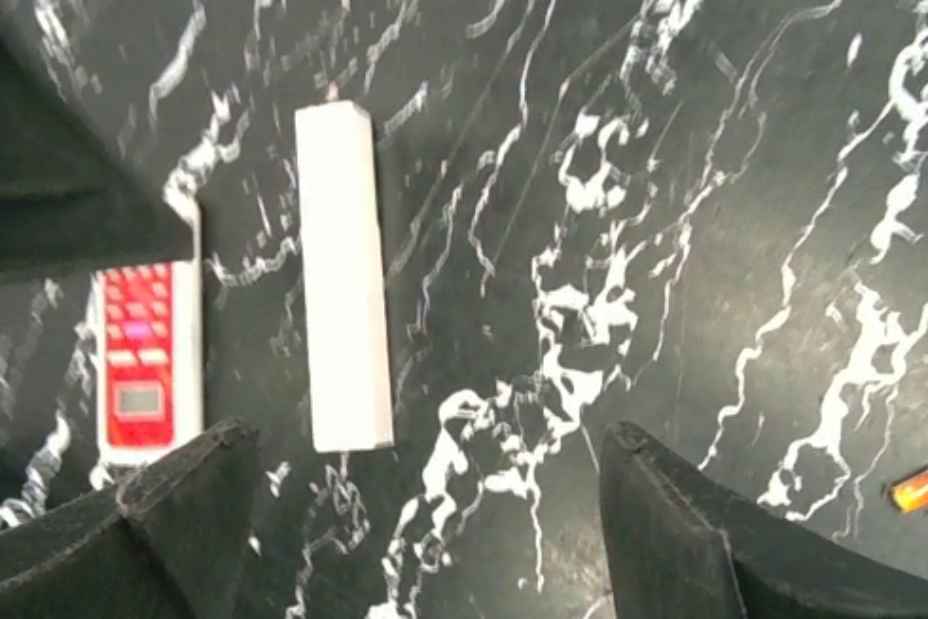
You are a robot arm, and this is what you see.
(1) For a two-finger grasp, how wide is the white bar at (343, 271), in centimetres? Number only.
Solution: 3.5
